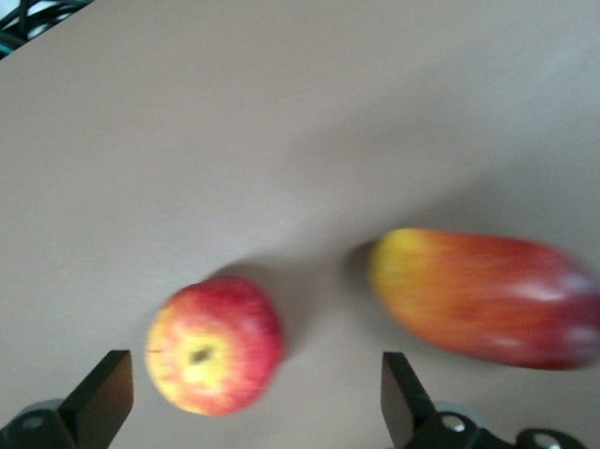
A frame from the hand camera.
Relative to the gripper, how far over to the left or right is the red-orange mango located at (x=492, y=297) in cm? Count right as positive.

10.9

How far does the apple located at (x=218, y=346) sit to either side of the jaws in cm? Positive means right.

-2.2

End effector frame, image vertical: up or down toward the red-orange mango located at (x=492, y=297)?

up

Compute the distance along the gripper's forward axis from the finger tips to the red-orange mango located at (x=492, y=297). (in cm)

3.6

